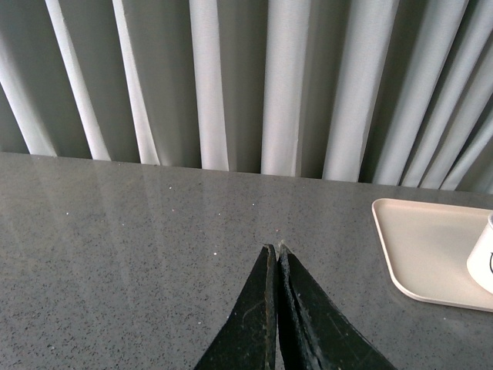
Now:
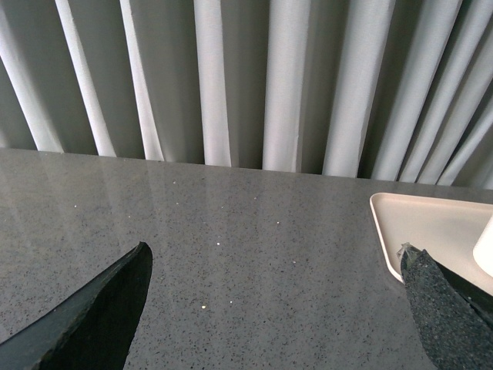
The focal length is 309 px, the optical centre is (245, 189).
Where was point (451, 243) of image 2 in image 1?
[456, 252]
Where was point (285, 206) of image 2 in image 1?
[284, 212]
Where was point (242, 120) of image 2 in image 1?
[240, 123]
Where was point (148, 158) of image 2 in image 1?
[143, 162]
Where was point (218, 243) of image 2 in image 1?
[215, 253]
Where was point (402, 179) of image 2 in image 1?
[404, 184]
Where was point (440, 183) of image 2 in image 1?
[443, 188]
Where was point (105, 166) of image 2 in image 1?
[99, 171]
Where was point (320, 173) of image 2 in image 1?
[320, 177]
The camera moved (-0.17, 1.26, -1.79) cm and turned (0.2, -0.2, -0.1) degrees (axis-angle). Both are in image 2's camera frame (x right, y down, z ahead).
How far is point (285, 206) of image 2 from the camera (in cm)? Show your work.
In image 1: (284, 212)
Lens distortion: small
With the camera's turn undone = (284, 212) rotated by (-0.2, 0.2, 0.1) degrees = (285, 213)
Disparity in y = 213 - 206 = 7 px, too small to triangulate
Depth ≈ 55.1 cm
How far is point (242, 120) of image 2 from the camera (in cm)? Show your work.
In image 1: (240, 123)
Lens distortion: small
With the camera's turn undone = (240, 123) rotated by (-0.2, 0.2, 0.1) degrees = (241, 124)
Disparity in y = 124 - 120 = 4 px, too small to triangulate
Depth ≈ 63.1 cm
